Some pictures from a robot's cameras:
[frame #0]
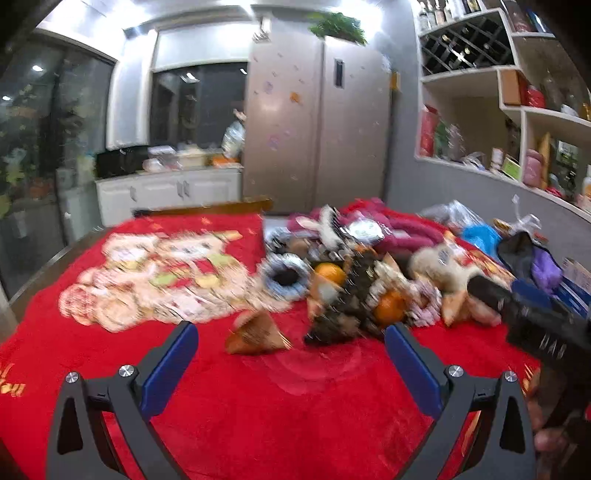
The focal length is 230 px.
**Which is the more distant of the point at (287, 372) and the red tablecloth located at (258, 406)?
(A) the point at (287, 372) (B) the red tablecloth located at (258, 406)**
(A)

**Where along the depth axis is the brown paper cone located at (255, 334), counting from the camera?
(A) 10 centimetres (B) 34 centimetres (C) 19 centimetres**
(C)

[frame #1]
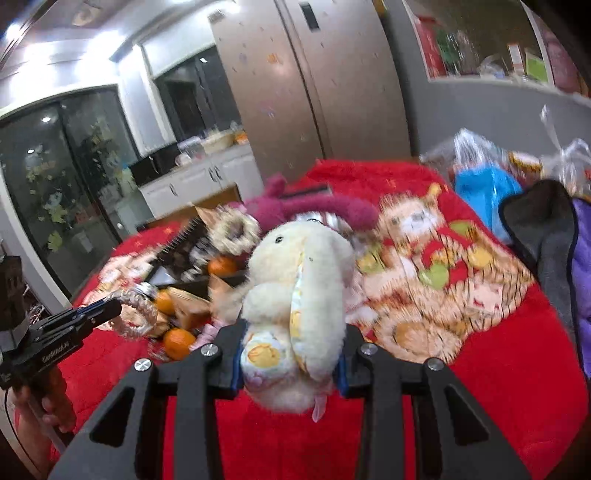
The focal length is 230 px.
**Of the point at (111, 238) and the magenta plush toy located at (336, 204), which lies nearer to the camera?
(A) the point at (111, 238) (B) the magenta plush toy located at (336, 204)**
(B)

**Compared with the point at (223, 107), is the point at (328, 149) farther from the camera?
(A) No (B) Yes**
(A)

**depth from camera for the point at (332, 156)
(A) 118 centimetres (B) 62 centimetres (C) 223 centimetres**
(A)

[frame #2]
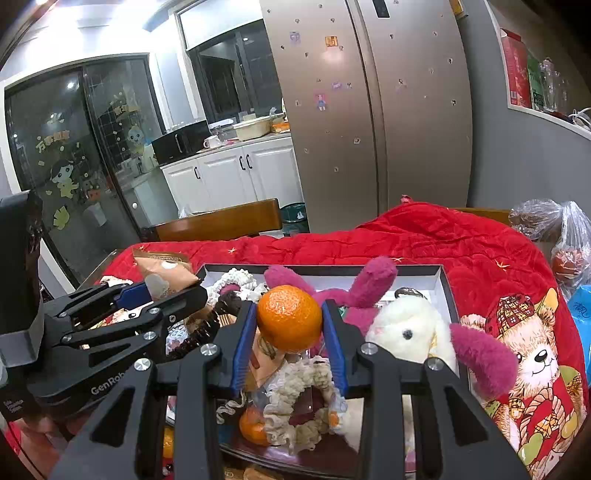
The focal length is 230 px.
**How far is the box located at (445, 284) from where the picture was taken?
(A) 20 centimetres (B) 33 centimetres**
(A)

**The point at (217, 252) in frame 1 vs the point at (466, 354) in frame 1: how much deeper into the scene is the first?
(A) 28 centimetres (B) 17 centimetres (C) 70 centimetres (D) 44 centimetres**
(B)

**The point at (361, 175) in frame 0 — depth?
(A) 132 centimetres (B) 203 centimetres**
(A)

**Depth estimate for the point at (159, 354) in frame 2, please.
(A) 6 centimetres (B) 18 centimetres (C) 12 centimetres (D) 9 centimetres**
(D)

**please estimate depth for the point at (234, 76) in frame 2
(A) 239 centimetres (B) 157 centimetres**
(B)

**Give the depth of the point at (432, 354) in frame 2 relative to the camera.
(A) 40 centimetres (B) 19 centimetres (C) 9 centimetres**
(C)

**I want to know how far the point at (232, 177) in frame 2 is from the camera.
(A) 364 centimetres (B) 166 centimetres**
(B)

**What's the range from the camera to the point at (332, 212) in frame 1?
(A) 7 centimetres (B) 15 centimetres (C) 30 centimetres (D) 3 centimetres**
(C)

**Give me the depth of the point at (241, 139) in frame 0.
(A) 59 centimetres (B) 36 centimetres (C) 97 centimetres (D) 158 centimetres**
(D)

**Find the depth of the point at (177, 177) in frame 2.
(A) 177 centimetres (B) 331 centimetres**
(A)

